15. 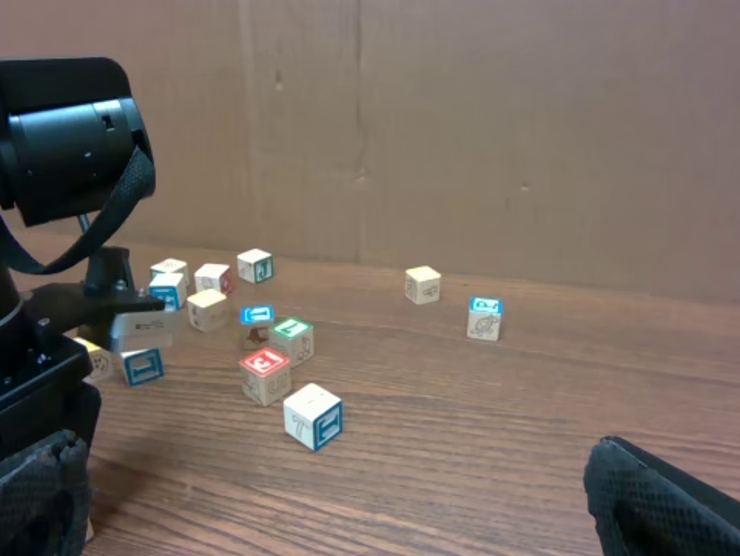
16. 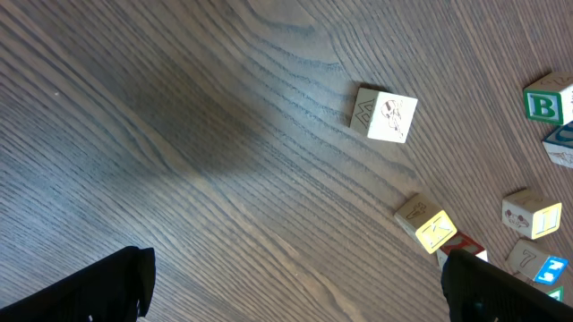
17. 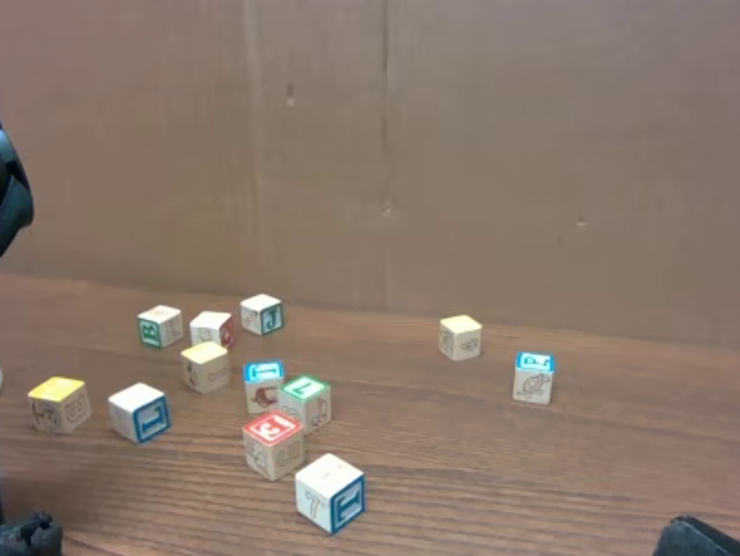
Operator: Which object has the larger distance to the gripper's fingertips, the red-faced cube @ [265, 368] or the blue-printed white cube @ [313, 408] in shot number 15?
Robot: red-faced cube
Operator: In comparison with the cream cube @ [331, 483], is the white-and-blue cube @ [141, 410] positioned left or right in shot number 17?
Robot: left
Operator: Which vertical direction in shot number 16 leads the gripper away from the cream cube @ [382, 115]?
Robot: down
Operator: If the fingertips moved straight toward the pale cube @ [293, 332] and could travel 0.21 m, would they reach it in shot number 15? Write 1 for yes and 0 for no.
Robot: 0
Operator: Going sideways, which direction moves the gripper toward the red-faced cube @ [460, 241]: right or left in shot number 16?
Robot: right
